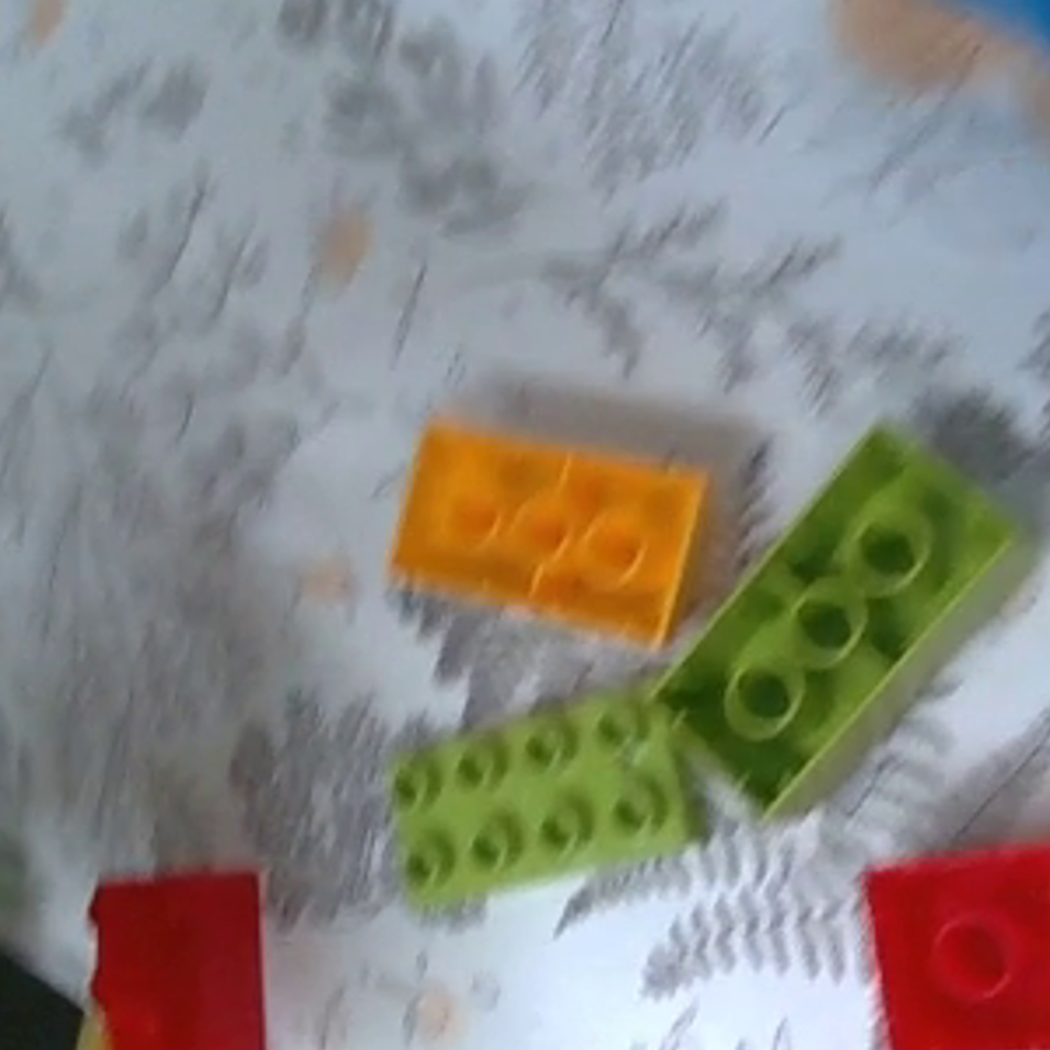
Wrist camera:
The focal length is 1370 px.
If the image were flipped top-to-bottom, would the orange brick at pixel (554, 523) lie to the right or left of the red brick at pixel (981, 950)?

Left.

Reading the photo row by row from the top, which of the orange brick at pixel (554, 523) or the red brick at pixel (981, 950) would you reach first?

The orange brick.

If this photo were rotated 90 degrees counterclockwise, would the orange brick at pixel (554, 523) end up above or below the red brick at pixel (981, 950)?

Below.

